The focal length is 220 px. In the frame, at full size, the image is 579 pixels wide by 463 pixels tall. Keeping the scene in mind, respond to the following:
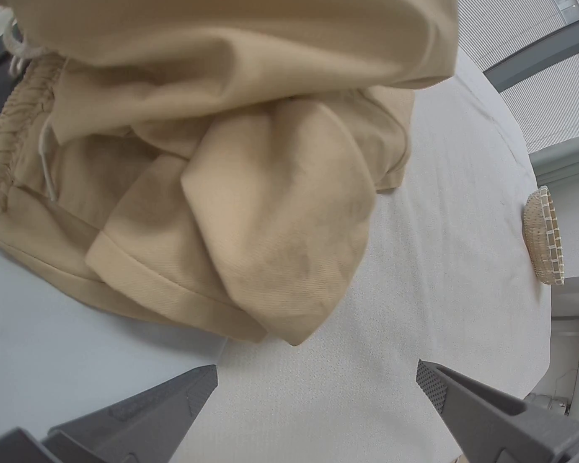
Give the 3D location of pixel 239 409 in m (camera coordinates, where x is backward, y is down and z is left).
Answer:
(-0.099, 0.101, 0.032)

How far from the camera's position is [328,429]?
11.1cm

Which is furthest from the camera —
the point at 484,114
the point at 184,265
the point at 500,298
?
the point at 484,114

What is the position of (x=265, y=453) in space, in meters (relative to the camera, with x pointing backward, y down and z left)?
(-0.094, 0.138, 0.019)

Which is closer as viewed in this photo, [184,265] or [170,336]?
[184,265]

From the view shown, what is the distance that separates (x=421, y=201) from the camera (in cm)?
20.0

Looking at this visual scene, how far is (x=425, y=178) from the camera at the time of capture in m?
0.212

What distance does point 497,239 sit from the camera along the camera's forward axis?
269 mm

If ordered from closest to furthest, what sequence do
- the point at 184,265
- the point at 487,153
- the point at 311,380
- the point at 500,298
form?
the point at 184,265 → the point at 311,380 → the point at 500,298 → the point at 487,153

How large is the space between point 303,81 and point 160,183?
58 millimetres

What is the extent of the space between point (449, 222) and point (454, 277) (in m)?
0.065

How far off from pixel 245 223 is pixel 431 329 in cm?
20.3

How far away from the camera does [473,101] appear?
0.379 m

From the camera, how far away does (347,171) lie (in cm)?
6.6

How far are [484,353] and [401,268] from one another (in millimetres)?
223

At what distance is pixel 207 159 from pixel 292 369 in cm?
12.0

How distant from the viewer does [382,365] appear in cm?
13.8

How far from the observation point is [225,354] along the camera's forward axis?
0.106 m

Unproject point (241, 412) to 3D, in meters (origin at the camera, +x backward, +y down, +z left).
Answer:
(-0.099, 0.103, 0.030)

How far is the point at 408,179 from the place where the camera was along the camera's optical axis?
0.653 ft

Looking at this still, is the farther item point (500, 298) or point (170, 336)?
point (500, 298)

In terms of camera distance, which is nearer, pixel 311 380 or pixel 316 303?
pixel 316 303

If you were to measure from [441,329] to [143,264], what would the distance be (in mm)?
246
